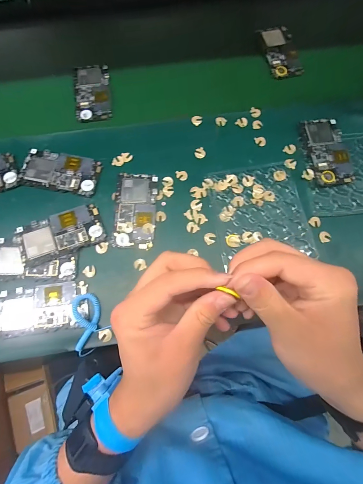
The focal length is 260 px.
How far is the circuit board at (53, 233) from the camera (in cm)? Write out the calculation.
Edge pixels: (13, 240), (99, 213)
Real span ≈ 13.7 cm
Span in the image = √((99 - 13)² + (240 - 213)²) = 90 px
Depth = focal length · real span / span in the image = 260 · 13.7 / 90 = 39.6 cm
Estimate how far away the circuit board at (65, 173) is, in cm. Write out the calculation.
Edge pixels: (23, 163), (99, 179)
Real span ≈ 12.7 cm
Span in the image = √((99 - 23)² + (179 - 163)²) = 78 px
Depth = focal length · real span / span in the image = 260 · 12.7 / 78 = 42.3 cm
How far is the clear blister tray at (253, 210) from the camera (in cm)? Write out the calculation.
Edge pixels: (205, 177), (226, 270)
Real span ≈ 15.2 cm
Span in the image = √((226 - 205)² + (270 - 177)²) = 95 px
Depth = focal length · real span / span in the image = 260 · 15.2 / 95 = 41.6 cm
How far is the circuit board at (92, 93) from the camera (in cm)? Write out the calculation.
Edge pixels: (91, 66), (94, 121)
Real span ≈ 10.5 cm
Span in the image = √((94 - 91)² + (121 - 66)²) = 55 px
Depth = focal length · real span / span in the image = 260 · 10.5 / 55 = 49.6 cm
